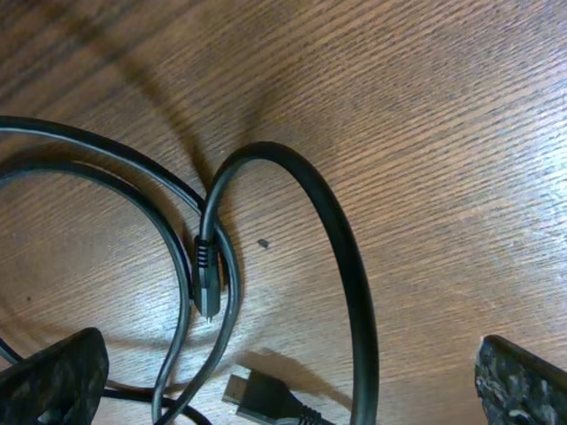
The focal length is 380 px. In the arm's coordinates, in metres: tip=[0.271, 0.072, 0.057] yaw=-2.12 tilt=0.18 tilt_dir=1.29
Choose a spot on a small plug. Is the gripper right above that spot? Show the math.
Small plug: at (207, 285)
Where the gripper would land: (323, 222)
Offset right in the image ≈ -0.049 m
Offset up in the image ≈ -0.033 m
Image right, in the arm's axes = (cos(yaw), sin(yaw)) = (cos(-2.12), sin(-2.12)) = (-0.522, -0.853)
Image up, in the arm's axes = (-sin(yaw), cos(yaw)) = (0.853, -0.522)
Move = offset right × image right + offset up × image up = -0.049 × (-0.522, -0.853) + (-0.033) × (0.853, -0.522) = (-0.003, 0.059) m
Target = tip + move = (0.271, 0.072) + (-0.003, 0.059) = (0.268, 0.131) m
Distance to move = √((-0.003)² + 0.059²) = 0.059 m
Lined up (within 0.02 m)? 0.059 ≥ 0.02, so no
